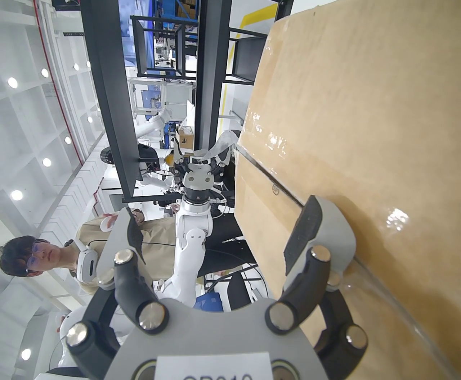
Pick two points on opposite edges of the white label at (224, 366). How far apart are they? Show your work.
Physical span ≈ 3.4 cm
Opposite edges: (156, 366), (271, 366)
Span in the image = 271 - 156 = 115 px
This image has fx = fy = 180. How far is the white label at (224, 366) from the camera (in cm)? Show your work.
Distance = focal length · physical span / span in the image = 180 · 3.4 / 115 = 5.3 cm
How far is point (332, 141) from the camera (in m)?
0.099
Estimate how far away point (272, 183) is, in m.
0.160
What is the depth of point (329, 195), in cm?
10.3
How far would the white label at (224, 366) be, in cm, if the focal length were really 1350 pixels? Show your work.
Distance = focal length · physical span / span in the image = 1350 · 3.4 / 115 = 39.9 cm
